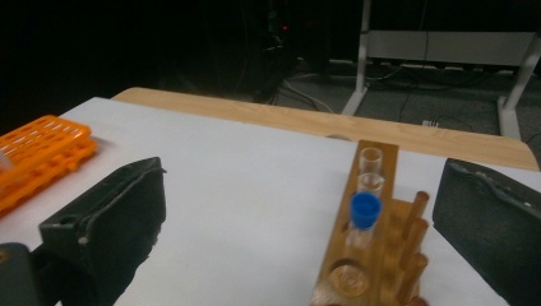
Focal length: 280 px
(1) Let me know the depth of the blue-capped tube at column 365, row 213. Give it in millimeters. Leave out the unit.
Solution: 148
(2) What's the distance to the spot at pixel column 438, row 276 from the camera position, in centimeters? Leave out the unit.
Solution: 23.3
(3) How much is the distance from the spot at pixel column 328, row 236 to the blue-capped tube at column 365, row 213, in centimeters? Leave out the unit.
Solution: 14.2
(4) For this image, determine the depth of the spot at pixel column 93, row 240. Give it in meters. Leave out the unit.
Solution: 0.058
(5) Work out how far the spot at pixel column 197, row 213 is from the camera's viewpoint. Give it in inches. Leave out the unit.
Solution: 12.7
